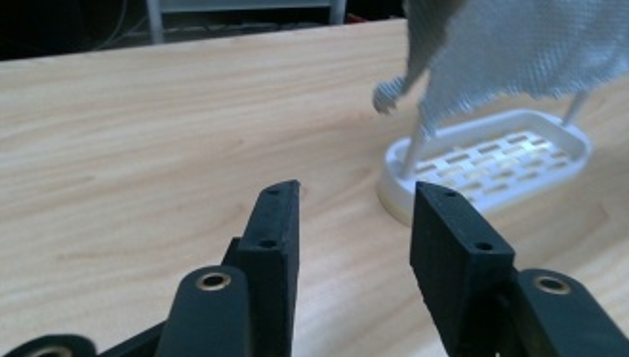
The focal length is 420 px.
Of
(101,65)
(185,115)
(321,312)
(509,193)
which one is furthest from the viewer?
(101,65)

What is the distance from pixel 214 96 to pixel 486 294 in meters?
0.303

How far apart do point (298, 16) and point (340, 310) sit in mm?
2020

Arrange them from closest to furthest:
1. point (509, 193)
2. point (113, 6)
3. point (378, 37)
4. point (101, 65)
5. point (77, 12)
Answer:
1. point (509, 193)
2. point (101, 65)
3. point (378, 37)
4. point (77, 12)
5. point (113, 6)

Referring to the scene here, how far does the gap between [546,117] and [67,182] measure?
1.106 feet

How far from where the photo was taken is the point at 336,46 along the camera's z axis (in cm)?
44.3

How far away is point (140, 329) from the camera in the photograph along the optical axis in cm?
18.3

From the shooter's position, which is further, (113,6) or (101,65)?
(113,6)

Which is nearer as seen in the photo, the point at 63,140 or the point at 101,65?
the point at 63,140

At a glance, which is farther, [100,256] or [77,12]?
[77,12]

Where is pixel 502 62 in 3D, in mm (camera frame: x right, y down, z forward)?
(87, -54, 192)

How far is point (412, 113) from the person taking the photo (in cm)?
35.2

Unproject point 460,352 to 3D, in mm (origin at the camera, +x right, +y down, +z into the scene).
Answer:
(28, 33, 77)

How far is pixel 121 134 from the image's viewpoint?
11.40 inches

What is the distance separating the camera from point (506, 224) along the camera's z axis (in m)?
0.257

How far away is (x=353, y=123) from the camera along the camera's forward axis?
33.2 cm

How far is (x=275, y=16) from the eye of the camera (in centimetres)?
201.1

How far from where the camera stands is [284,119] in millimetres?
325

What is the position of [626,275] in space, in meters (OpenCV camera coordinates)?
(0.180, 0.056, 0.234)

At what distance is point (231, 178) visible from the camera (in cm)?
26.7

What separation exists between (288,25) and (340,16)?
397 mm

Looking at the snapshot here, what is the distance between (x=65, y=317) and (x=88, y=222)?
0.194 ft

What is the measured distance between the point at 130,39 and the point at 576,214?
1.798 meters
